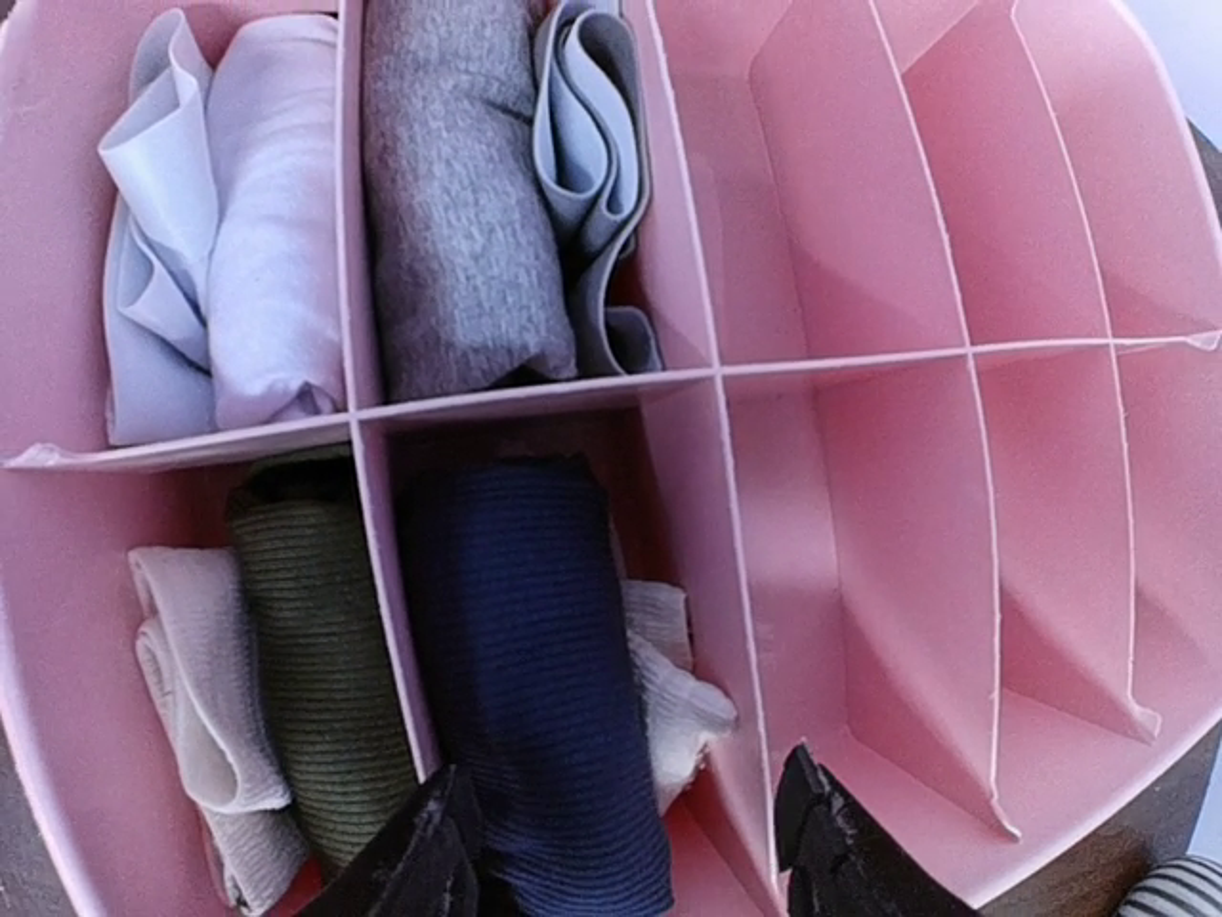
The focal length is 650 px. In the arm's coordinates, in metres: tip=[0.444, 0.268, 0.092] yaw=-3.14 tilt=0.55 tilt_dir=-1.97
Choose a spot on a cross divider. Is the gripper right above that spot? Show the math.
Cross divider: at (535, 396)
Spot straight below the gripper: (607, 761)
Gap right in the image ≈ -0.013 m
Gap up in the image ≈ 0.065 m
Image right, in the arm's axes = (cos(yaw), sin(yaw)) = (cos(-3.14), sin(-3.14)) = (-1.000, -0.002)
Image up, in the arm's axes = (-sin(yaw), cos(yaw)) = (0.002, -1.000)
Move = gap right × image right + gap up × image up = -0.013 × (-1.000, -0.002) + 0.065 × (0.002, -1.000) = (0.013, -0.065) m
Goal = tip + move = (0.444, 0.268) + (0.013, -0.065) = (0.457, 0.203) m
Length of the move = √(0.013² + (-0.065)²) = 0.066 m
Lined up (within 0.02 m)? 0.066 ≥ 0.02, so no
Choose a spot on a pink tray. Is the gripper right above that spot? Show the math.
Pink tray: at (917, 384)
Spot straight below the gripper: (607, 761)
Gap right in the image ≈ 0.077 m
Gap up in the image ≈ 0.074 m
Image right, in the arm's axes = (cos(yaw), sin(yaw)) = (cos(-3.14), sin(-3.14)) = (-1.000, -0.002)
Image up, in the arm's axes = (-sin(yaw), cos(yaw)) = (0.002, -1.000)
Move = gap right × image right + gap up × image up = 0.077 × (-1.000, -0.002) + 0.074 × (0.002, -1.000) = (-0.077, -0.074) m
Goal = tip + move = (0.444, 0.268) + (-0.077, -0.074) = (0.367, 0.194) m
Length of the move = √((-0.077)² + (-0.074)²) = 0.107 m
Lined up (within 0.02 m)? 0.107 ≥ 0.02, so no
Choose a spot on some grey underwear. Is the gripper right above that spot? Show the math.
Grey underwear: at (459, 211)
Spot straight below the gripper: (607, 761)
Gap right in the image ≈ -0.027 m
Gap up in the image ≈ 0.101 m
Image right, in the arm's axes = (cos(yaw), sin(yaw)) = (cos(-3.14), sin(-3.14)) = (-1.000, -0.002)
Image up, in the arm's axes = (-sin(yaw), cos(yaw)) = (0.002, -1.000)
Move = gap right × image right + gap up × image up = -0.027 × (-1.000, -0.002) + 0.101 × (0.002, -1.000) = (0.027, -0.101) m
Goal = tip + move = (0.444, 0.268) + (0.027, -0.101) = (0.471, 0.167) m
Length of the move = √(0.027² + (-0.101)²) = 0.105 m
Lined up (within 0.02 m)? 0.105 ≥ 0.02, so no
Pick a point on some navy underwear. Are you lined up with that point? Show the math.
Navy underwear: at (526, 688)
Spot straight below the gripper: (607, 761)
Gap right in the image ≈ -0.014 m
Gap up in the image ≈ 0.015 m
Image right, in the arm's axes = (cos(yaw), sin(yaw)) = (cos(-3.14), sin(-3.14)) = (-1.000, -0.002)
Image up, in the arm's axes = (-sin(yaw), cos(yaw)) = (0.002, -1.000)
Move = gap right × image right + gap up × image up = -0.014 × (-1.000, -0.002) + 0.015 × (0.002, -1.000) = (0.014, -0.015) m
Goal = tip + move = (0.444, 0.268) + (0.014, -0.015) = (0.458, 0.253) m
Length of the move = √(0.014² + (-0.015)²) = 0.021 m
Lined up (within 0.02 m)? 0.021 ≥ 0.02, so no
